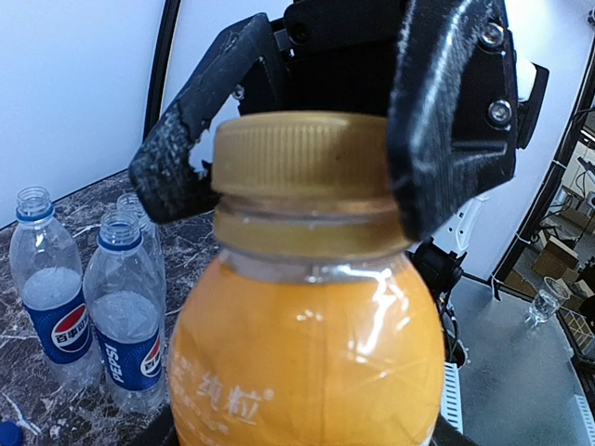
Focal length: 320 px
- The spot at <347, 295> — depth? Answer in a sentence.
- In this image, the depth of the spot at <347, 295> is roughly 55 millimeters.
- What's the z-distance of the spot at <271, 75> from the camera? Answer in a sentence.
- The photo places the spot at <271, 75> at a depth of 104 millimeters.
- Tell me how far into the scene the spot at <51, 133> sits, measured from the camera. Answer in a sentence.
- In this image, the depth of the spot at <51, 133> is roughly 510 millimeters.
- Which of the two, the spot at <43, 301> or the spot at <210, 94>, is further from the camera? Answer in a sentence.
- Of the spot at <43, 301> and the spot at <210, 94>, the more remote from the camera is the spot at <43, 301>.
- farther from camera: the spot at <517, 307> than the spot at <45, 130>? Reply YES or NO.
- YES.
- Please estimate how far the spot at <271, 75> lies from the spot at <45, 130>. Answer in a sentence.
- The real-world distance between the spot at <271, 75> and the spot at <45, 130> is approximately 635 millimeters.
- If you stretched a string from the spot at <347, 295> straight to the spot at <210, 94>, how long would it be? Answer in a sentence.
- The distance separating the spot at <347, 295> and the spot at <210, 94> is roughly 61 millimeters.
